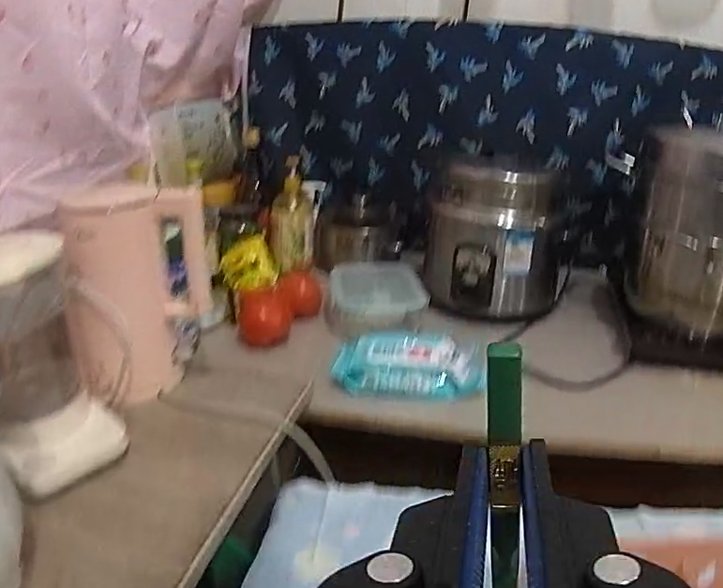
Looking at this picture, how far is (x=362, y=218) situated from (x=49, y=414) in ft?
2.464

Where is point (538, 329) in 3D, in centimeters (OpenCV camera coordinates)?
(30.2, 6.1, 95.4)

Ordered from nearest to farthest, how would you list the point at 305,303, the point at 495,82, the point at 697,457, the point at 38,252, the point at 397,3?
1. the point at 38,252
2. the point at 697,457
3. the point at 305,303
4. the point at 495,82
5. the point at 397,3

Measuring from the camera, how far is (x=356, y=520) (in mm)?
558

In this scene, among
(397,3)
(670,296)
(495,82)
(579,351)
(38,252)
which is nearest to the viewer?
(38,252)

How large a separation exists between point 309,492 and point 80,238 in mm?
381

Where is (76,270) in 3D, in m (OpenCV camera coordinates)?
(-0.334, -0.027, 0.609)

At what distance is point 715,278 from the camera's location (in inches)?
29.57

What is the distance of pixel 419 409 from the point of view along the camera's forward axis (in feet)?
2.393

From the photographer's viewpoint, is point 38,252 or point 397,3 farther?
point 397,3

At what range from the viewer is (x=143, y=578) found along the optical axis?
42.8 cm

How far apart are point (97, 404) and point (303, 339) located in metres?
0.367

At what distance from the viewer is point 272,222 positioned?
1.106 meters

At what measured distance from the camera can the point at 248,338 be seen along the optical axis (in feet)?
2.876

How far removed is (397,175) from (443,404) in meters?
0.645

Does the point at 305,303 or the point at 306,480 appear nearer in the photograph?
the point at 306,480

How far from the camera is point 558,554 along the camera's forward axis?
0.257 ft

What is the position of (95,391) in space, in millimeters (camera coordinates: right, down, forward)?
(-336, 115, 656)

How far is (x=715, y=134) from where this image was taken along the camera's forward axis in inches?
28.81

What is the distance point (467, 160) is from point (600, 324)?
0.378 meters

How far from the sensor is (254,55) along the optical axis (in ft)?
3.996

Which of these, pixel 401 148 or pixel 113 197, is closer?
pixel 113 197

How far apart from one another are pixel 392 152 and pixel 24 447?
3.092 feet
